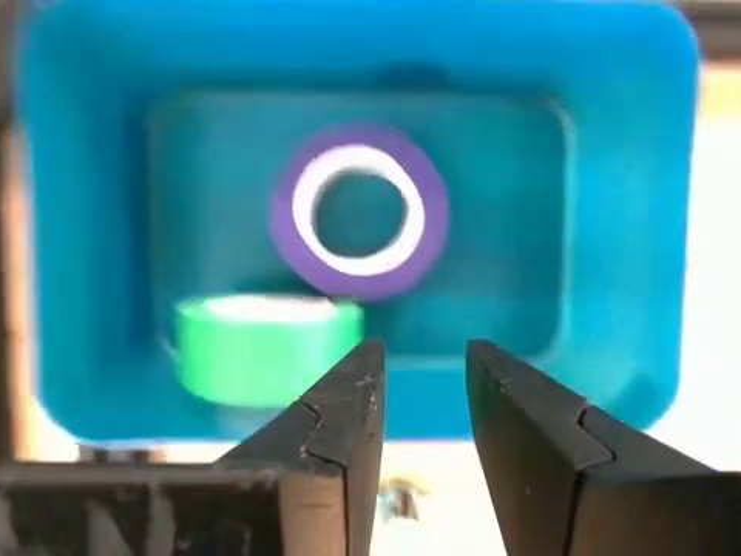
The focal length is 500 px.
Input: Which direction, left or right, do you sweep the green tape roll located at (266,348) to get it closer to the gripper, as the camera sees it?
Output: right
Input: If the photo is rotated 90 degrees clockwise, which ends up farther left: the green tape roll located at (266,348) or the purple tape roll located at (357,212)?
Output: the green tape roll
